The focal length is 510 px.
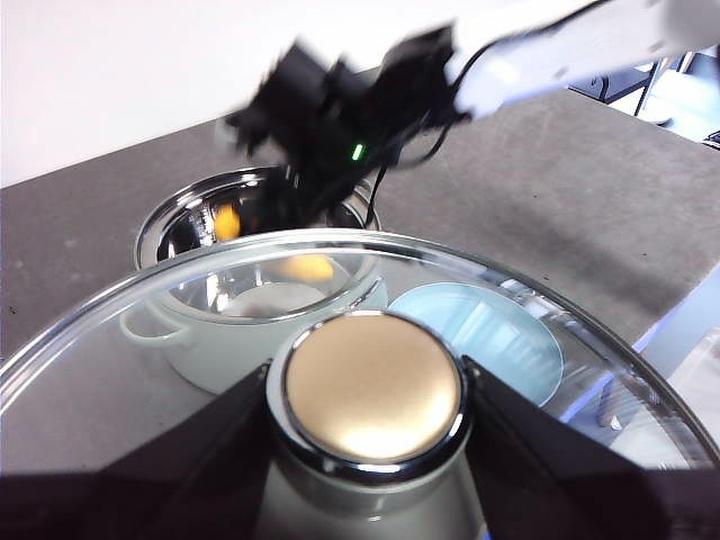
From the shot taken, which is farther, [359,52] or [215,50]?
[359,52]

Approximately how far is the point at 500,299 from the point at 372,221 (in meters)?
0.37

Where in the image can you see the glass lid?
[134,327]

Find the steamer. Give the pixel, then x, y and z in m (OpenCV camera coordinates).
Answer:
(179, 219), at (-0.202, -0.054, 0.549)

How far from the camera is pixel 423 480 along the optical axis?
0.09 m

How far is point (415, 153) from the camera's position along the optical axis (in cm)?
87.0

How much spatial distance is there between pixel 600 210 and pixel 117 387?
746 millimetres

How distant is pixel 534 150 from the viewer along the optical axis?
0.88 metres

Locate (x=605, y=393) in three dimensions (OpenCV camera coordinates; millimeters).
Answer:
(72, 37, 156)

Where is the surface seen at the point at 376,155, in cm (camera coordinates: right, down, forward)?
(0.7, -10.2, 45.1)

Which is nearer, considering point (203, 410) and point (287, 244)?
point (203, 410)

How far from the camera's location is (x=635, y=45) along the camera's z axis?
37.8 cm

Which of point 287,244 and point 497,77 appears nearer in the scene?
point 287,244

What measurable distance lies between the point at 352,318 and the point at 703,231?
0.78 metres

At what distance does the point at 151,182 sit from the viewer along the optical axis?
2.613ft

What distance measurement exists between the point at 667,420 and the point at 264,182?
484 mm

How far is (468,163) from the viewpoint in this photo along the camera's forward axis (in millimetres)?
850

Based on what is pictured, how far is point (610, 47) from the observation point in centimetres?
38.4

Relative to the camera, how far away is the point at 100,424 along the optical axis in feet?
0.50

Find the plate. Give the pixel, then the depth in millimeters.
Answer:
(495, 332), 177 millimeters
